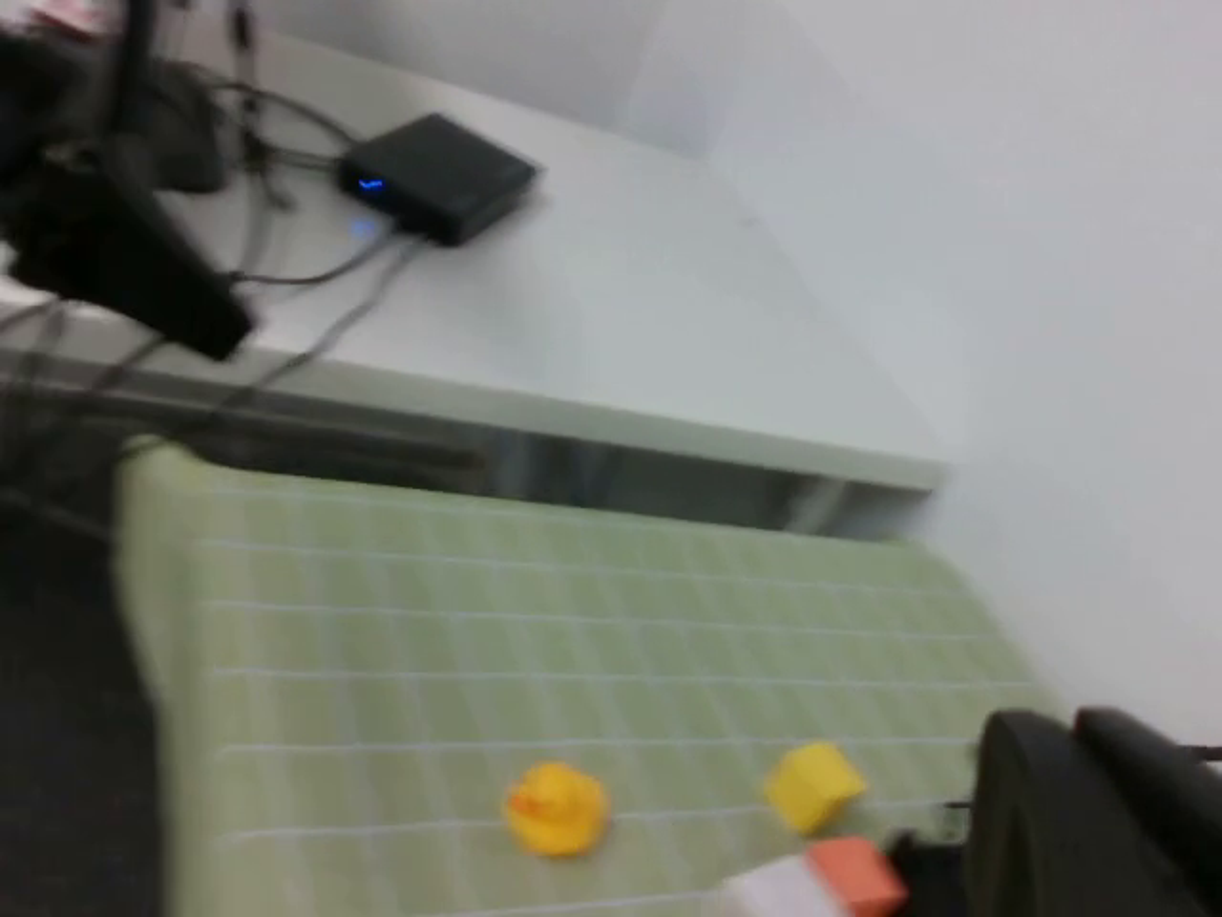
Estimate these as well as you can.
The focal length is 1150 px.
Measured across, the yellow cube comes to 4.9cm.
The yellow cube appears at a camera distance of 62.9cm.
